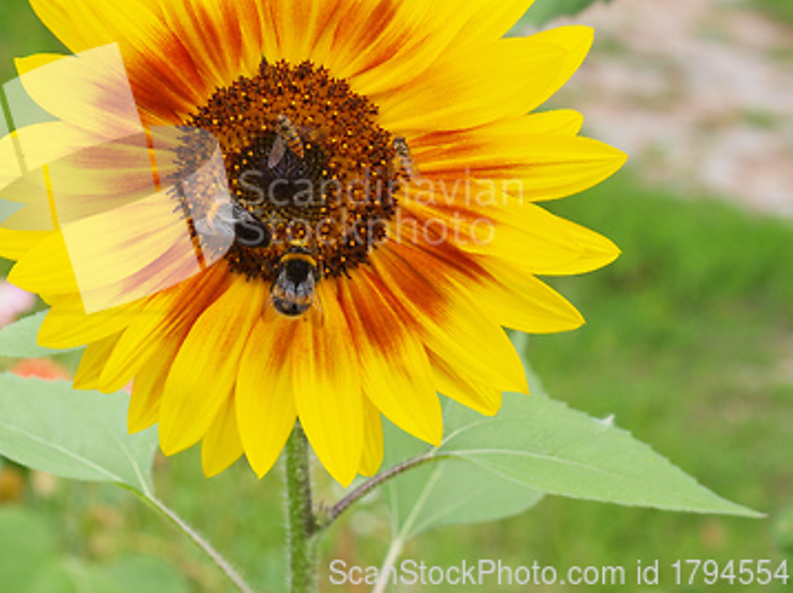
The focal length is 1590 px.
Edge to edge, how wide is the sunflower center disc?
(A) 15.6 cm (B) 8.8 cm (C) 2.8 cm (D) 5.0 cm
(D)
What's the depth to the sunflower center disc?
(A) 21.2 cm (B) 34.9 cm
(B)
